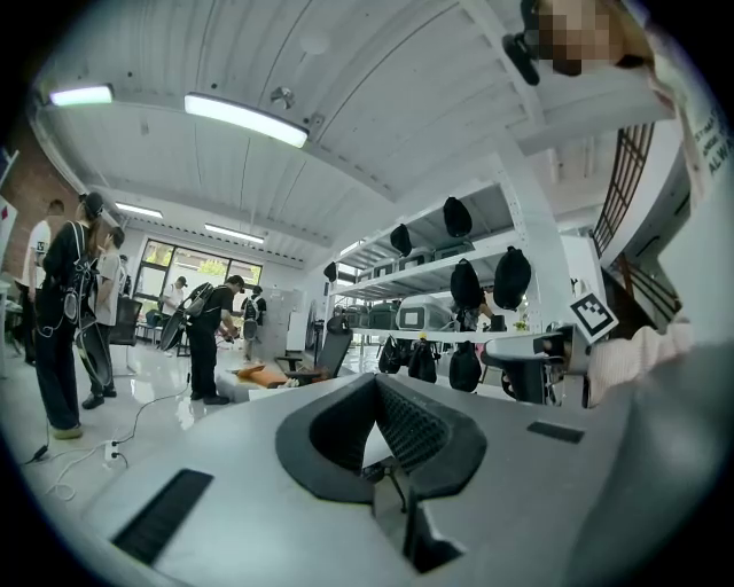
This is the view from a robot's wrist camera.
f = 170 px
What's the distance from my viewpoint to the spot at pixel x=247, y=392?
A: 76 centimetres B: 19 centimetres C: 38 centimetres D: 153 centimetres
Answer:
D
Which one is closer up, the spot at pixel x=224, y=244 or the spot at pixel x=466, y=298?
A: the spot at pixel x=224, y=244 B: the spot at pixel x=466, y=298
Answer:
B
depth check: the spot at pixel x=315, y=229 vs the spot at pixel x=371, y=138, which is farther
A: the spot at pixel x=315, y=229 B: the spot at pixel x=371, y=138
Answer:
A
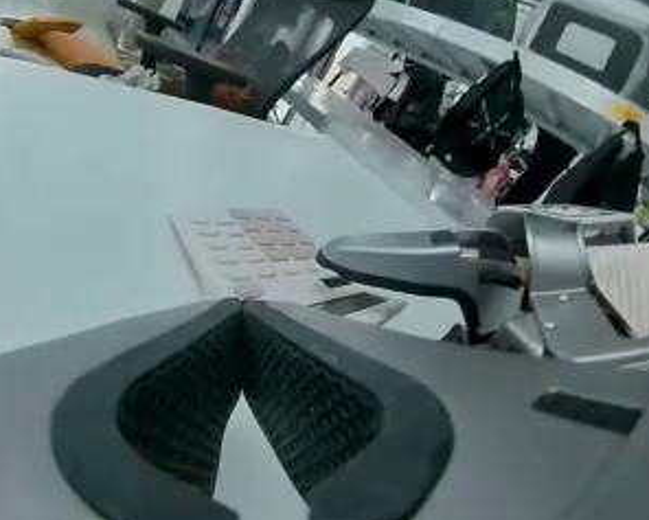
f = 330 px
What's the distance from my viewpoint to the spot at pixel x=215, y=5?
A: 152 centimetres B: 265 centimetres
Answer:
A
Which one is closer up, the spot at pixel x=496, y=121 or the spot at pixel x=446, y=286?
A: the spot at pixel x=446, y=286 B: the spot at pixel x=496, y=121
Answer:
A
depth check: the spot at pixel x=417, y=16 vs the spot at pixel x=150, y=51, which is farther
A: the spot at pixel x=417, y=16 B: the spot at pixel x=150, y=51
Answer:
A
